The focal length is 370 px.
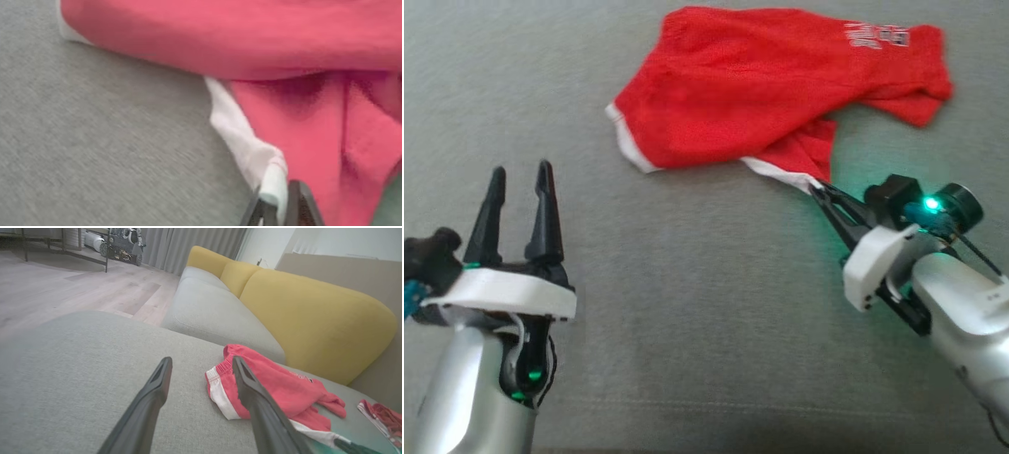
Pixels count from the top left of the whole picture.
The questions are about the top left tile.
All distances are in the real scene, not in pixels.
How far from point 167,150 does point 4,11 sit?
176 millimetres

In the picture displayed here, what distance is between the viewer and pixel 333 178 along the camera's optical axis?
109 millimetres

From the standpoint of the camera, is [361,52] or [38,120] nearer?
[361,52]

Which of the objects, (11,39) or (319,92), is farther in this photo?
(11,39)

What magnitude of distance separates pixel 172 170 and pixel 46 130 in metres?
0.065

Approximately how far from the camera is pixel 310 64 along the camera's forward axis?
13.5cm

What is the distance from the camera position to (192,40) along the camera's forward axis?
15.7 centimetres

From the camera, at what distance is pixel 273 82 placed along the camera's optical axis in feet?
0.496

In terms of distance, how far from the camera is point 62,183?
0.155 meters

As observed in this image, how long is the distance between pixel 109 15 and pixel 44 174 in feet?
0.237

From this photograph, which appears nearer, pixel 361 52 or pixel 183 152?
pixel 361 52

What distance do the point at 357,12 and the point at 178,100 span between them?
0.087 m

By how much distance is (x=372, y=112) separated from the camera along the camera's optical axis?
12.4cm

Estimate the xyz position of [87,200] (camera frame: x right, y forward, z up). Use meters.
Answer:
(-0.042, 0.147, -0.033)

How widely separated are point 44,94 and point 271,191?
14.4cm

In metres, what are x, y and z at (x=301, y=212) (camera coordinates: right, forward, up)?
(0.024, 0.086, -0.024)

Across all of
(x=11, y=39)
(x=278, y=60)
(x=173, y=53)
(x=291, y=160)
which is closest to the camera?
(x=291, y=160)

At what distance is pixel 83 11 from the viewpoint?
0.613 ft

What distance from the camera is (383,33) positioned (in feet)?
0.426

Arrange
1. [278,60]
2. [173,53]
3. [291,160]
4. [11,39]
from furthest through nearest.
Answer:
[11,39] > [173,53] > [278,60] > [291,160]

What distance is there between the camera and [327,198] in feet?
0.344

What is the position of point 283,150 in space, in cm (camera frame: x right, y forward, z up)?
(2.8, 12.3, -1.2)
